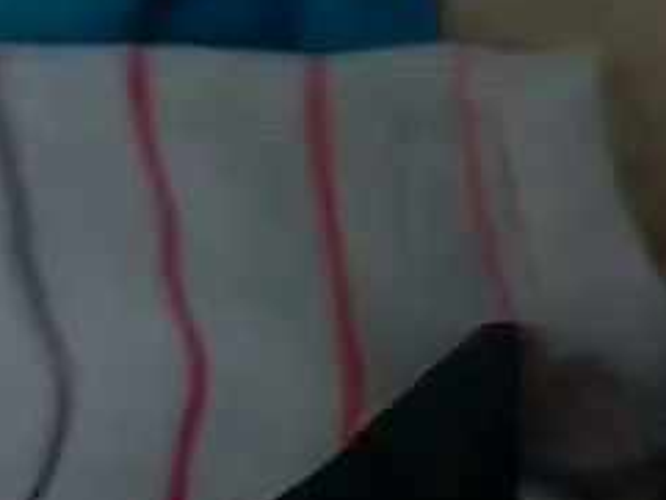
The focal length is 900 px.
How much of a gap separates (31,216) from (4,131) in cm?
1.1

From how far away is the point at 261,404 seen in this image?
12.6 centimetres

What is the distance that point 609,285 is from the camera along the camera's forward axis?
105mm

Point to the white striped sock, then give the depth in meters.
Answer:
(606, 404), 0.102 meters

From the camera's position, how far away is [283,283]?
0.121 meters

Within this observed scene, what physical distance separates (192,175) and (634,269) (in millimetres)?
56

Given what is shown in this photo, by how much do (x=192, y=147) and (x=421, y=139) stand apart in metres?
0.028

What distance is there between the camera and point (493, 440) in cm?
7.8

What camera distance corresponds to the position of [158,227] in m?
0.122

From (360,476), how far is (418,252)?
0.052 meters

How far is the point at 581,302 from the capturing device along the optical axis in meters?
0.107

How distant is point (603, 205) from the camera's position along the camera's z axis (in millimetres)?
107

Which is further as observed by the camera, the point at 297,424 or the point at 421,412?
the point at 297,424

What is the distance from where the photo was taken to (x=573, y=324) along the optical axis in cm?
10.6

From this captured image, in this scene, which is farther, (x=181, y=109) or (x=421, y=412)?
(x=181, y=109)

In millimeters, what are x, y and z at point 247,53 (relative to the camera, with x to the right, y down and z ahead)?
(-10, -24, 114)

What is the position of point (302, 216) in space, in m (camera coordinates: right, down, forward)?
(-0.003, -0.004, 0.118)

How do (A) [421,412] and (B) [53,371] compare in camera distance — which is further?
(B) [53,371]
